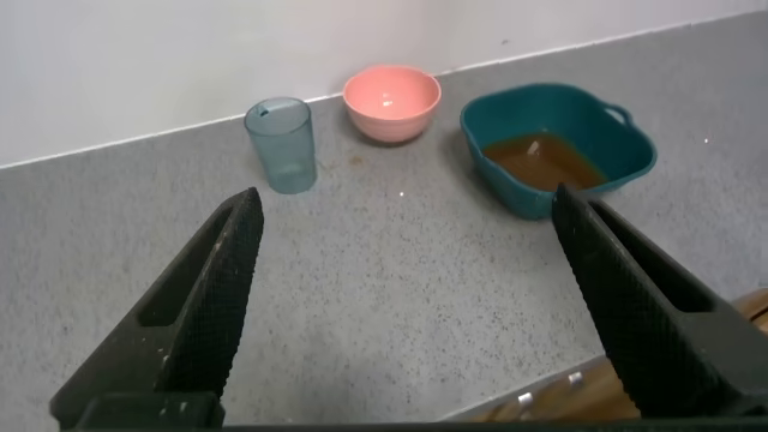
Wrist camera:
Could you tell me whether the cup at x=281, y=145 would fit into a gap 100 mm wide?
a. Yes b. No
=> a
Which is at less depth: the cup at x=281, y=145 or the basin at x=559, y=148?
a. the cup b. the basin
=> a
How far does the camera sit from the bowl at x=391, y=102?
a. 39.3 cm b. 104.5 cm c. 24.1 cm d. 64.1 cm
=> d
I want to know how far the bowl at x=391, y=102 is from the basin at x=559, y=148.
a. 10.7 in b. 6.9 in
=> a
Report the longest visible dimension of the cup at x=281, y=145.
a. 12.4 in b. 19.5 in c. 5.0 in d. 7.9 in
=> c
